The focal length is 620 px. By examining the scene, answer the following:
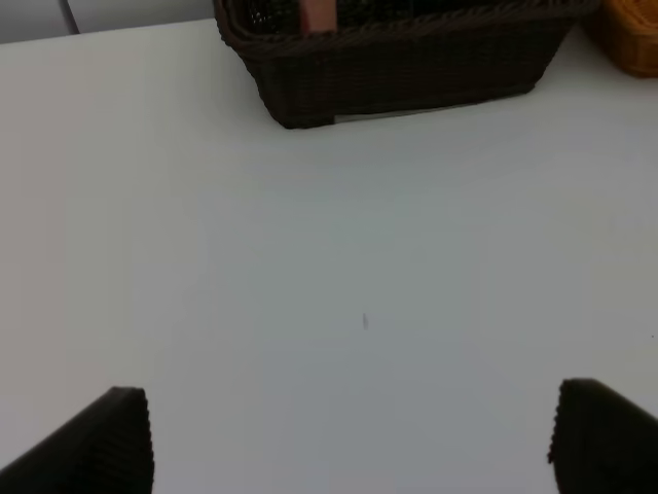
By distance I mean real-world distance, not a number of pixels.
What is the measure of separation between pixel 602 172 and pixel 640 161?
0.107ft

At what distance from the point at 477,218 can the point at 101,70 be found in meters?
0.375

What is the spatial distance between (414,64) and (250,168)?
0.153 metres

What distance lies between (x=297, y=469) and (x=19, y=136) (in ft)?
1.232

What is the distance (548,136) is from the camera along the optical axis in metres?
0.510

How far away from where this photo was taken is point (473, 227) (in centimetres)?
45.6

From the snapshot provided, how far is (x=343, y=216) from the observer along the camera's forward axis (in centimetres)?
46.7

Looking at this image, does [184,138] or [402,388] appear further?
[184,138]

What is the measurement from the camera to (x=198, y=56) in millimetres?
599

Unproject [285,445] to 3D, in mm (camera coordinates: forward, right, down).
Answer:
(363, -24, 116)

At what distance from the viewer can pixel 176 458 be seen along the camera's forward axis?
0.360 metres

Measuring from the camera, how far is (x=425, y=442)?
36.1cm

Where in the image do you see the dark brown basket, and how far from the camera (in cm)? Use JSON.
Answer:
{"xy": [400, 67], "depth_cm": 49.2}

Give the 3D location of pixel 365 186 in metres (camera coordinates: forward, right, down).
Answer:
(0.485, 0.030, -0.045)

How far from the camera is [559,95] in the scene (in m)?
0.539

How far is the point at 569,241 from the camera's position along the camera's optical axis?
44.5 cm

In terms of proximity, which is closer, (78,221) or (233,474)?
(233,474)
